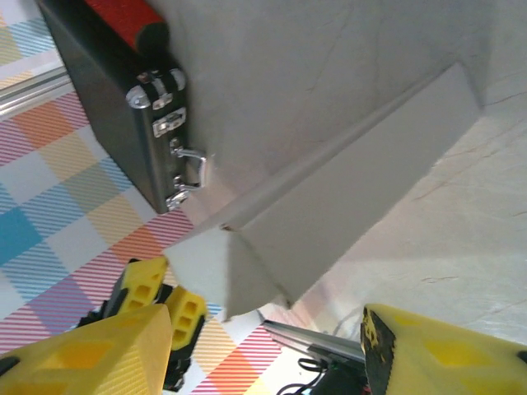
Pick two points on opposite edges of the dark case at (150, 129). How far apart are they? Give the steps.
True size ≈ 27.3 cm
Endpoints: (102, 20), (181, 200)
Apparent size = sqrt((181 - 102)^2 + (200 - 20)^2) = 197 px
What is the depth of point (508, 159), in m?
0.150
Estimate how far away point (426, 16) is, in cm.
14.1
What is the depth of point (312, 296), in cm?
42.8
